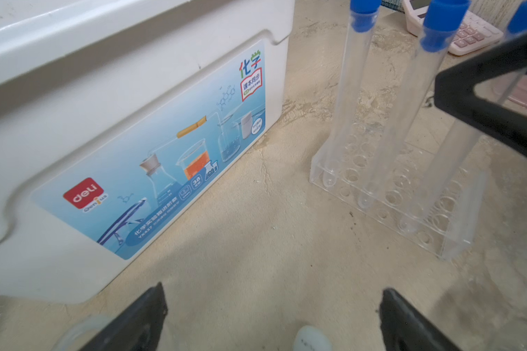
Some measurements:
Relative to the white plastic bin at (89, 91), is steering to the left a move away from or toward it?
toward

The blue lid at (448, 7) would end up on which side, right or left, if the picture were turned through 180°?
left

